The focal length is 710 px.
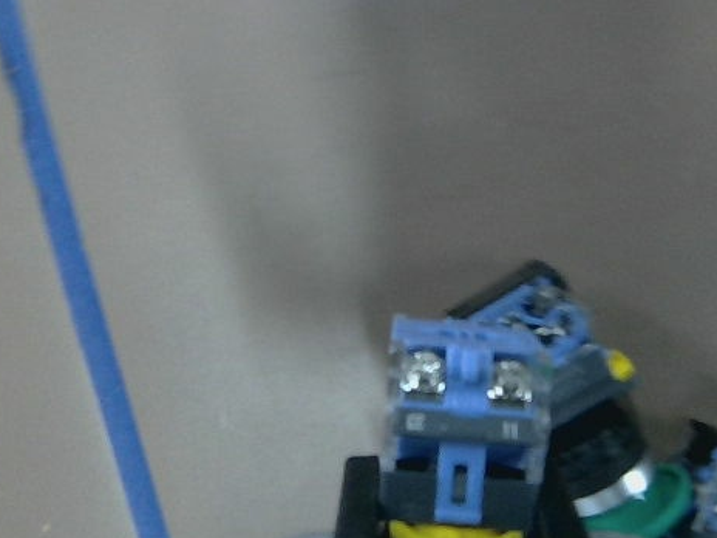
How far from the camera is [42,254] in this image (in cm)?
25.9

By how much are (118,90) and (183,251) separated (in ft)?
0.194

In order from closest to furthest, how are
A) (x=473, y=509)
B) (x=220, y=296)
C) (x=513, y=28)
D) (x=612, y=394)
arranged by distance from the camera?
(x=473, y=509), (x=612, y=394), (x=513, y=28), (x=220, y=296)

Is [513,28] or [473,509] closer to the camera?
[473,509]

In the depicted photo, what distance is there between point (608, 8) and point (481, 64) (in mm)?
45

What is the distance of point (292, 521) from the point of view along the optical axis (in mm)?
269

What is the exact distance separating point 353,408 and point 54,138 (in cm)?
14.0

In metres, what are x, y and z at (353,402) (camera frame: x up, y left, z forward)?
(-0.048, 0.002, 0.258)

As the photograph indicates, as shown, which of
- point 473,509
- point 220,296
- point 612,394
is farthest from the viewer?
point 220,296

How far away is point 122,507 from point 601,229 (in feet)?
0.656

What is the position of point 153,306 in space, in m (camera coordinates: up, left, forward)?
(-0.013, 0.072, 0.259)

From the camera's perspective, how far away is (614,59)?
0.230 meters

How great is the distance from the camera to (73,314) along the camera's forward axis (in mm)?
262

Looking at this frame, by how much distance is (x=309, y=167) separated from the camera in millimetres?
246

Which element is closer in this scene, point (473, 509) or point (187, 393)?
point (473, 509)

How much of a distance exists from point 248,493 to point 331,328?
6.9cm

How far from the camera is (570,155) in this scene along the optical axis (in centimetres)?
23.7

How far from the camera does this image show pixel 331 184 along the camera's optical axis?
0.246 m

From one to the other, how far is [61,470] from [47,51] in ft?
0.493

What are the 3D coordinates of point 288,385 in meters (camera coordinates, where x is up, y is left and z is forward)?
(-0.041, 0.025, 0.259)

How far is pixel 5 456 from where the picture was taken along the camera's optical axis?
27.4cm

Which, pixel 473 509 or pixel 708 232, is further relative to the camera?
pixel 708 232

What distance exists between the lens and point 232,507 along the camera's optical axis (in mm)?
269
